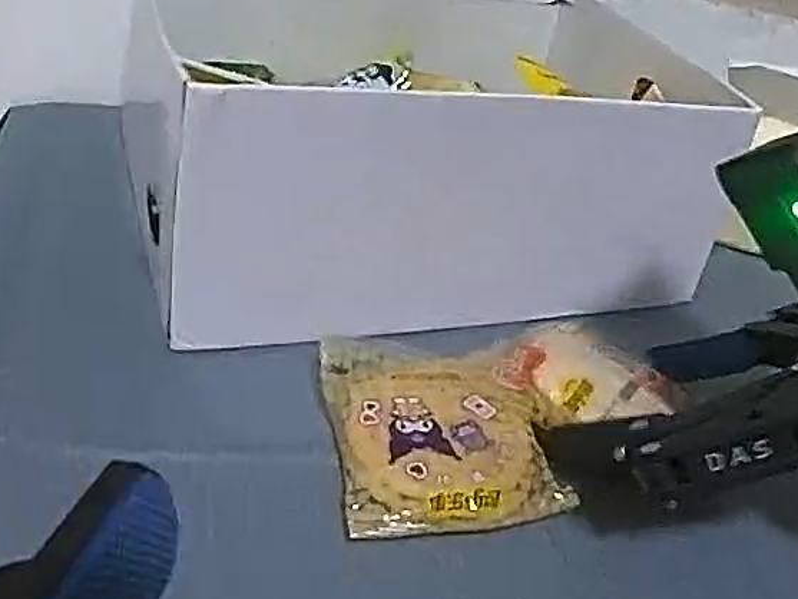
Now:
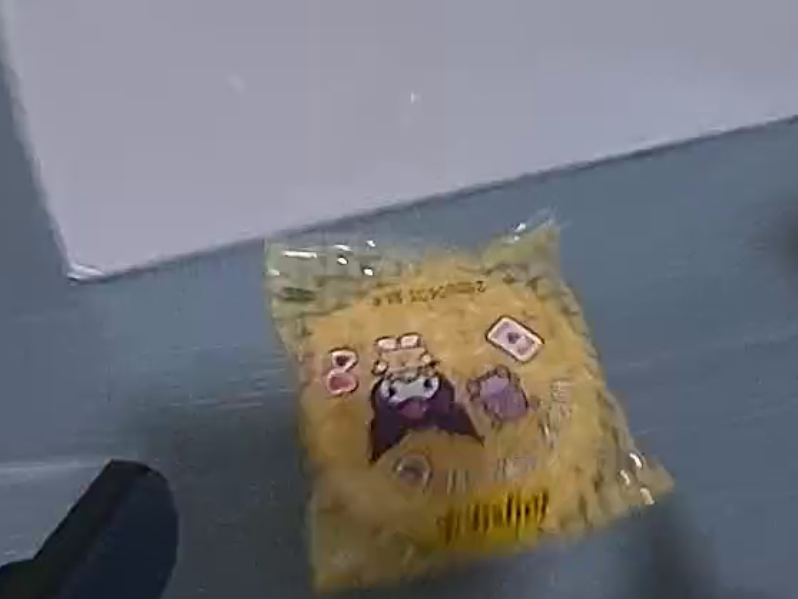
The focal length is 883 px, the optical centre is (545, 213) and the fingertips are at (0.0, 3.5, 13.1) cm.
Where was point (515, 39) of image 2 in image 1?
[492, 226]
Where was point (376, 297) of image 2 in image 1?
[392, 375]
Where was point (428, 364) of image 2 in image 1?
[425, 414]
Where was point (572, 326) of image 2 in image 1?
[516, 405]
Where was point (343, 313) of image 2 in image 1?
[371, 381]
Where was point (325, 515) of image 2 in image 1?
[357, 493]
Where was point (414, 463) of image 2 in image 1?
[416, 466]
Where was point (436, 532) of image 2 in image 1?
[429, 507]
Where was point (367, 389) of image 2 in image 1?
[387, 423]
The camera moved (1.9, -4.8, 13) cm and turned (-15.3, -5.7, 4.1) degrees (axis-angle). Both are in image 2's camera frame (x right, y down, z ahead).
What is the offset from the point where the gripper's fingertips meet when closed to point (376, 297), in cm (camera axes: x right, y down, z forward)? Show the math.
Same point in image 1: (392, 375)
Lens distortion: small
With the camera's turn undone = (392, 375) rotated by (15.3, 5.7, -4.1) degrees = (486, 144)
Disparity in y = 144 − 297 = -153 px
Pixels from centre = 144 − 213 = -69 px
Depth = (focal length × move down − pixels from centre × move ahead) / disparity = (883 × (-4.8) − (-69) × 13) / (-153) = (-4238.4 − (-897)) / (-153) = -3341.4 / (-153) = 21.8 cm
Right of the camera = (x − centre x) × depth / focal length = (376 − 545) × 21.8 / 883 = -4.2 cm
Down from the camera = (y − centre y) × depth / focal length = (297 − 213) × 21.8 / 883 = 2.1 cm
Offset = (right, down, depth) − fingertips = (-4.2, 2.1, 21.8) − (0.0, 3.5, 13.1) = (-4.2, -1.4, 8.7) cm
If I closed now, would that point be between the fingertips? no
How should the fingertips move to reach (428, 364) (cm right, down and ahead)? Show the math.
Same point in image 1: (425, 414)
Lens distortion: small
With the camera's turn undone = (425, 414) rotated by (15.3, 5.7, -4.1) degrees = (522, 179)
Disparity in y = 179 − 364 = -185 px
Pixels from centre = 179 − 213 = -34 px
Depth = (focal length × move down − pixels from centre × move ahead) / disparity = (883 × (-4.8) − (-34) × 13) / (-185) = (-4238.4 − (-442)) / (-185) = -3796.4 / (-185) = 20.5 cm
Right of the camera = (x − centre x) × depth / focal length = (428 − 545) × 20.5 / 883 = -2.7 cm
Down from the camera = (y − centre y) × depth / focal length = (364 − 213) × 20.5 / 883 = 3.5 cm
Offset = (right, down, depth) − fingertips = (-2.7, 3.5, 20.5) − (0.0, 3.5, 13.1) = (-2.7, 0.0, 7.4) cm
If I closed now, would that point be between the fingertips? no
